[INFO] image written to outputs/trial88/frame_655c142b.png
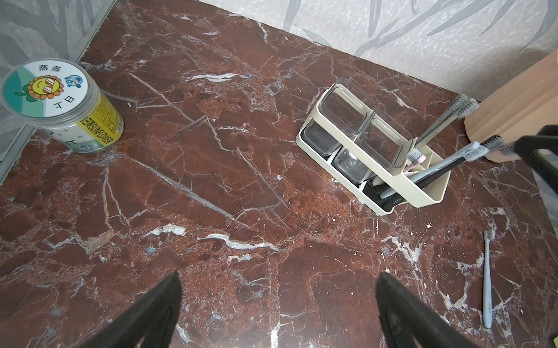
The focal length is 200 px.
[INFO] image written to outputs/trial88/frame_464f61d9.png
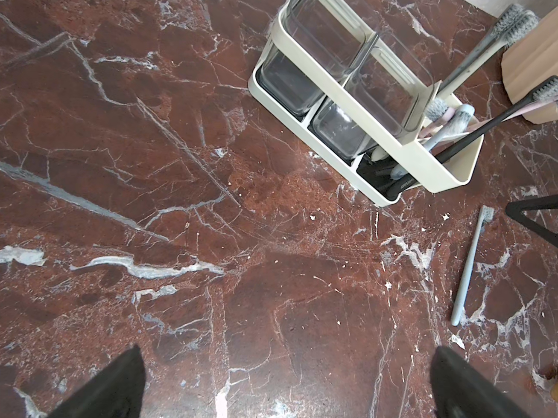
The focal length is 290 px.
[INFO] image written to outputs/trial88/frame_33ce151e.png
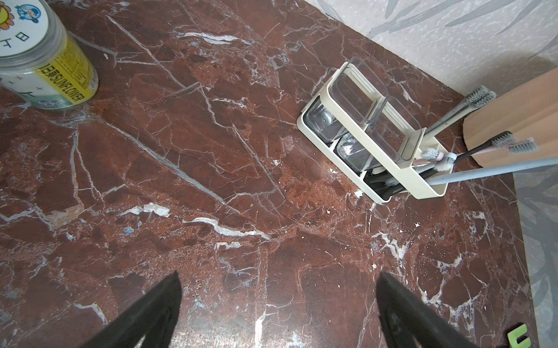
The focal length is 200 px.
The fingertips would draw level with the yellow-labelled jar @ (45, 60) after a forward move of 15.0 centimetres.
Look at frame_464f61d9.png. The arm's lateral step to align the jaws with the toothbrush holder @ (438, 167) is 14.2 centimetres right.
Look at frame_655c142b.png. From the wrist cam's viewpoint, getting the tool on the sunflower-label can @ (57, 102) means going up.
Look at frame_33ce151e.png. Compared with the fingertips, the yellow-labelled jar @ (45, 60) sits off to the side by 22.2 centimetres left.
